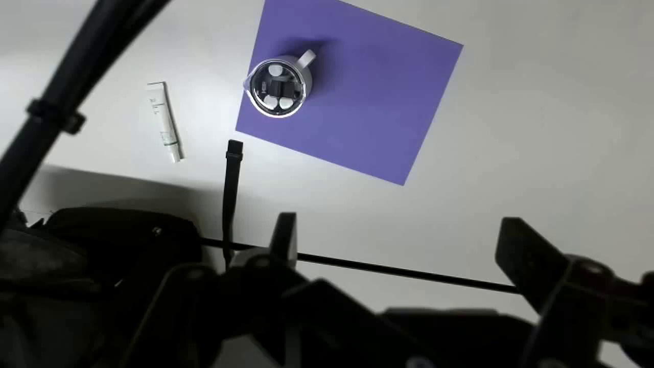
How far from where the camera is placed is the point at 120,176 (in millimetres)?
732

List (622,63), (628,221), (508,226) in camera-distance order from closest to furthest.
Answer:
(508,226) < (622,63) < (628,221)

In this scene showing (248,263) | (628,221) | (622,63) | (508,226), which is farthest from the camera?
(628,221)

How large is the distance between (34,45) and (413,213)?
0.73 metres

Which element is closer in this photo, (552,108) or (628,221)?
(552,108)

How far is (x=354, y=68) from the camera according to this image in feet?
2.06

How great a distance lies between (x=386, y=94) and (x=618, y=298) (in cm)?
56.2

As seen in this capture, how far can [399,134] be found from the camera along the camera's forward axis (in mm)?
666

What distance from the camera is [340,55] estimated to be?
621 mm

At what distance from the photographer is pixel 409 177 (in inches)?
27.38

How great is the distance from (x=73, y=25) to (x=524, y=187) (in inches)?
32.88

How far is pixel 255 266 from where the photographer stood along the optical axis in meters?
0.11

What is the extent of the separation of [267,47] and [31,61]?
16.41 inches

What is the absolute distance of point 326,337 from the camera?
0.08 m

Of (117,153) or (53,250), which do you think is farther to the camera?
(117,153)

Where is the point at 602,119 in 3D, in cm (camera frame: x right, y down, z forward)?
(46.4, -11.2, 63.7)

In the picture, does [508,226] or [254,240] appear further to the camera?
[254,240]

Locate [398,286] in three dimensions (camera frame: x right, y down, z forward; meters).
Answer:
(0.146, 0.214, 0.791)

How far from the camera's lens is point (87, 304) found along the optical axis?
19.57 inches

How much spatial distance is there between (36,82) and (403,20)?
648 millimetres

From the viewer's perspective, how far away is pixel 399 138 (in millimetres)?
668

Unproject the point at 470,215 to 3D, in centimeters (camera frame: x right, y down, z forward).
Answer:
(27.1, 5.8, 71.8)

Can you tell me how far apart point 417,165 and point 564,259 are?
570 millimetres
